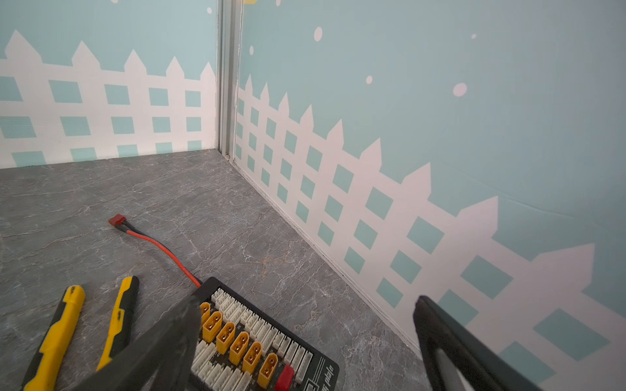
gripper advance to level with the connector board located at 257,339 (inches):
2.0
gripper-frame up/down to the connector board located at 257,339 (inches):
4.1 down
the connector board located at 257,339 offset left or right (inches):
1.8 left
